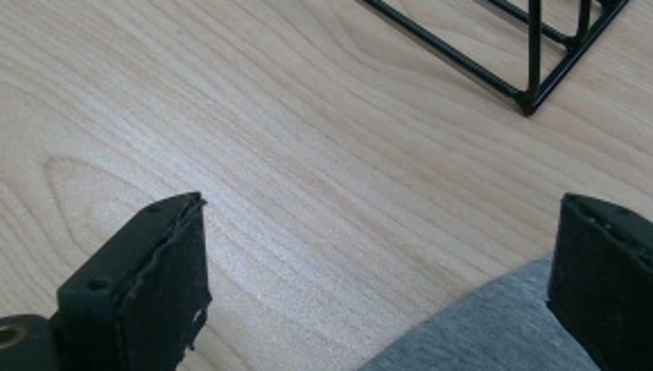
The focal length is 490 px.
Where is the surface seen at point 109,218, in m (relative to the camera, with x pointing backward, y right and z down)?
(-0.136, -0.059, 0.009)

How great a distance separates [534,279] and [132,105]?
0.419 ft

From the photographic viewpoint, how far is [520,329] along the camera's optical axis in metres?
0.119

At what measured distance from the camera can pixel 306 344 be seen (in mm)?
122

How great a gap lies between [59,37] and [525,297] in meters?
0.165

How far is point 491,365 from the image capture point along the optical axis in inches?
4.48

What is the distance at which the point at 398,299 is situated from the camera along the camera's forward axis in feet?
0.424

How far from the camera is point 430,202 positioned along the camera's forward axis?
14.3 cm

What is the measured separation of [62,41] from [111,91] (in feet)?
0.093

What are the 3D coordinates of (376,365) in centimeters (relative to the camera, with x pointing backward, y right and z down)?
(-11.3, 1.2, 4.2)

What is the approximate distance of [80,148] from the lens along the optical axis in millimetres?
145

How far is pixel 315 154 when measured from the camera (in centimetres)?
14.9

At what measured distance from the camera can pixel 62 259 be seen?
129mm

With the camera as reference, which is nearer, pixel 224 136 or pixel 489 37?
pixel 224 136

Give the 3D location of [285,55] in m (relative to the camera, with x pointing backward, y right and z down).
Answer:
(-0.166, -0.014, -0.044)

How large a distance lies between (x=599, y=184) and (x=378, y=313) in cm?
8.1

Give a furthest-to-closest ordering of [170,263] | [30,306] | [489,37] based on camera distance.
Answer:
[489,37]
[30,306]
[170,263]

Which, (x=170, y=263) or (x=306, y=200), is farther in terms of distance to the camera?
(x=306, y=200)

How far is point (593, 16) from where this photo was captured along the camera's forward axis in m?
0.182

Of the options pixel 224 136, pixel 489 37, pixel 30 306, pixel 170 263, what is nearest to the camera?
pixel 170 263

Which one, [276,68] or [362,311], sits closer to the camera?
[362,311]
